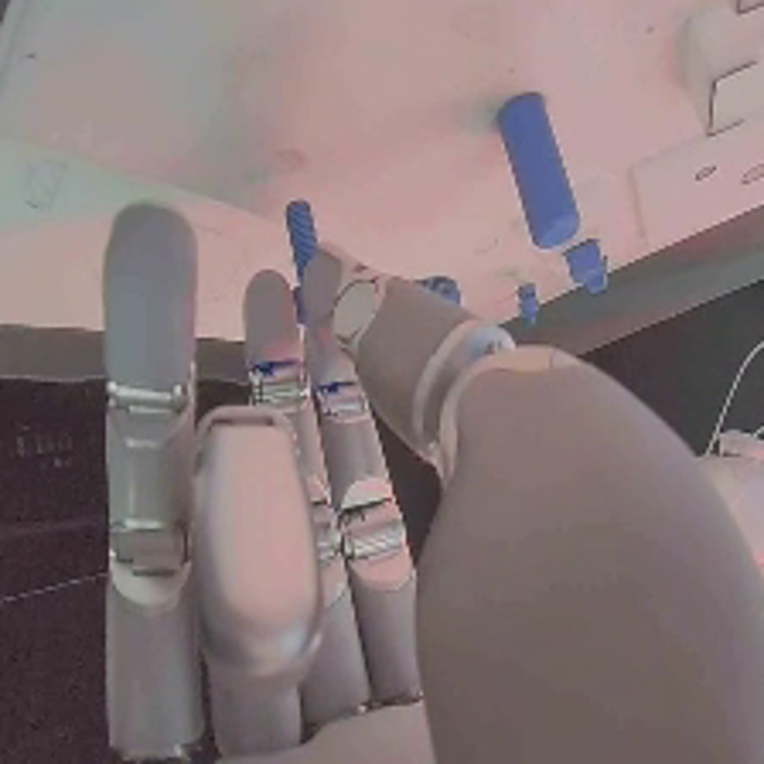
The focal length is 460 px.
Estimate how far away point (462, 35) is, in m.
0.114
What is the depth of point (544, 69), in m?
0.135
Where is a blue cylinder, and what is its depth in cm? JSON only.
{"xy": [526, 131], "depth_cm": 13.3}
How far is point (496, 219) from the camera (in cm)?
22.9
